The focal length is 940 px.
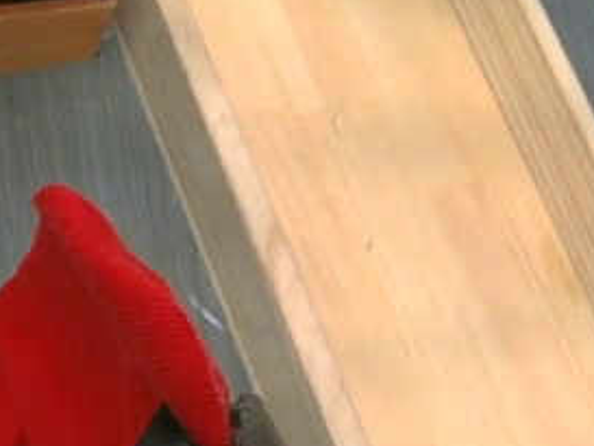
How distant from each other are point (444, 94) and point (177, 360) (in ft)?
1.527

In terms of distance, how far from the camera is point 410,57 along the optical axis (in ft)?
1.862

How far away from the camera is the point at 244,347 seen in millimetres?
448

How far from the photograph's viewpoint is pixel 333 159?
1.691 ft

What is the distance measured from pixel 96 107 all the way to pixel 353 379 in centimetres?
18.6

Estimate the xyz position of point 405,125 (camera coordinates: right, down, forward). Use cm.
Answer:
(6.0, -5.4, 54.6)

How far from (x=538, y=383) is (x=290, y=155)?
0.184 meters

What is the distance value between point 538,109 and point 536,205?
0.055 meters

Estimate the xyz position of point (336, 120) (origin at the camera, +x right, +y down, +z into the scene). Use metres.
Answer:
(0.020, -0.055, 0.526)

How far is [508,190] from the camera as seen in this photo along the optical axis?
0.563 metres

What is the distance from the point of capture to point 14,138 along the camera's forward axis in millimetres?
443

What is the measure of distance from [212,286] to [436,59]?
0.213m

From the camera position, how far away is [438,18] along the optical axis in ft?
1.934

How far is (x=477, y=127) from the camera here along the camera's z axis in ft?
1.870

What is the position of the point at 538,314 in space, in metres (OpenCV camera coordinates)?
(0.135, 0.052, 0.538)

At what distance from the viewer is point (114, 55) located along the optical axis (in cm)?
48.5

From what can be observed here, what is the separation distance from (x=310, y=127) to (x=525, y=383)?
0.181 metres

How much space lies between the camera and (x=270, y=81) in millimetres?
516
